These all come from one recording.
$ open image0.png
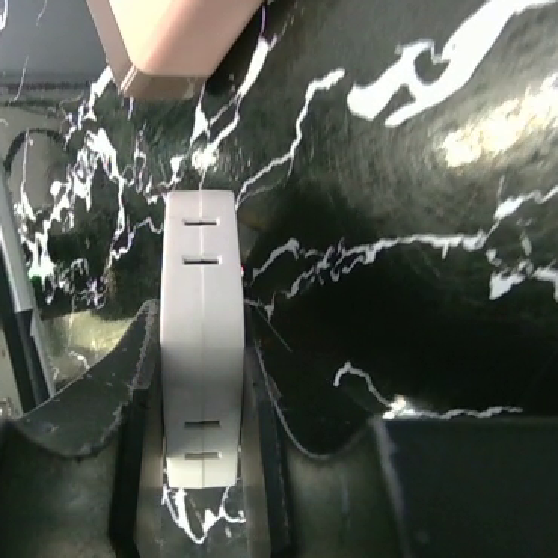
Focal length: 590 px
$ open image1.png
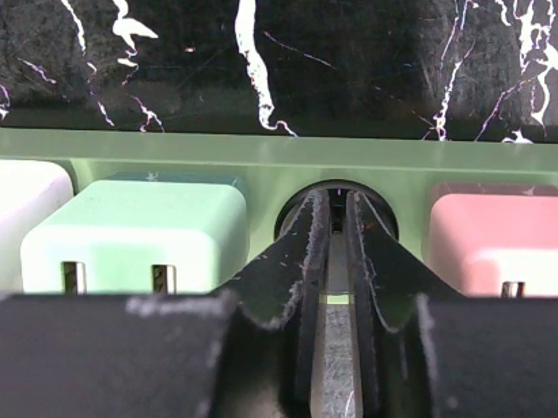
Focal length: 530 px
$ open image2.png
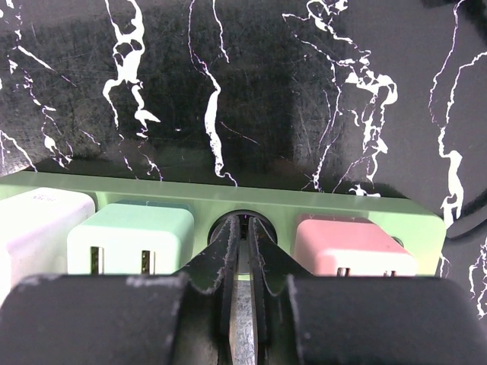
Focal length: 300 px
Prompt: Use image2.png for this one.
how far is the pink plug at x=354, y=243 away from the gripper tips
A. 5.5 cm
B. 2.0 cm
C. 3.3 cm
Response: A. 5.5 cm

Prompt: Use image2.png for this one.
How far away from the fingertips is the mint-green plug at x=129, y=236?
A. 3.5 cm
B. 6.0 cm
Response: B. 6.0 cm

